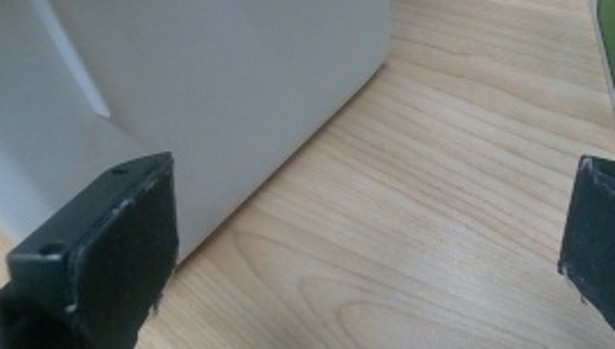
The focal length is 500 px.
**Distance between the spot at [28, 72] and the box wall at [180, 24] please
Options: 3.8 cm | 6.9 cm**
3.8 cm

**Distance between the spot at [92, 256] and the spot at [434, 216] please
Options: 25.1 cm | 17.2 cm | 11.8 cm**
11.8 cm

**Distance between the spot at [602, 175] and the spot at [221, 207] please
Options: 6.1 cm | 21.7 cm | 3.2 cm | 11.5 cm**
11.5 cm

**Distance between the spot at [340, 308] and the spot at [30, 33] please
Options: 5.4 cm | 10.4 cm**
10.4 cm

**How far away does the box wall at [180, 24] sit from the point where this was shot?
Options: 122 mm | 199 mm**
122 mm

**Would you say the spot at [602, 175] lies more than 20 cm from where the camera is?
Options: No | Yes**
No

